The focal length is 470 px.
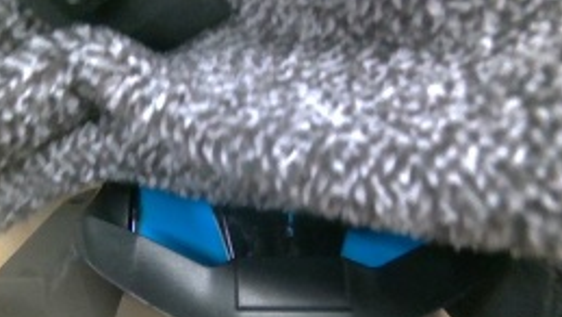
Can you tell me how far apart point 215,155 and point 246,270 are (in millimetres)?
16

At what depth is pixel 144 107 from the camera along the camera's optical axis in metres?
0.063

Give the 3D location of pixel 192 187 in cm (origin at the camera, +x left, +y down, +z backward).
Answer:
(1.3, 0.4, -6.7)

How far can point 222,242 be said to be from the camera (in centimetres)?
7.0

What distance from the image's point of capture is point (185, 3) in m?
0.068

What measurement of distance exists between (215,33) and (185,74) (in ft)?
0.034

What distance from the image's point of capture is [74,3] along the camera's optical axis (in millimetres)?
62

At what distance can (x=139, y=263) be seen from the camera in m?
0.062

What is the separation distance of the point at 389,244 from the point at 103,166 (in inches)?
1.74

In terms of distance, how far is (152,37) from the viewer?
0.227 ft

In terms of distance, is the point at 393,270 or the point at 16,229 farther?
the point at 16,229

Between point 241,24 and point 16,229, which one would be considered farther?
point 16,229

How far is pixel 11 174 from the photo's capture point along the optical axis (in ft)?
0.221

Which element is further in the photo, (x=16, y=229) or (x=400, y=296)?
(x=16, y=229)

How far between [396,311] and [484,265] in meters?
0.016

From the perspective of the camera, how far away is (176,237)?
0.230 ft

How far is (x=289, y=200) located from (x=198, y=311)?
19 millimetres

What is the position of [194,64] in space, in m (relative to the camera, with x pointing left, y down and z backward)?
(0.013, -0.014, -0.068)

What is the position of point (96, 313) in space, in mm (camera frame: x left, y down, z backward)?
(28, 24, -68)

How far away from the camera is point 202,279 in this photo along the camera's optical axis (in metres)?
0.062
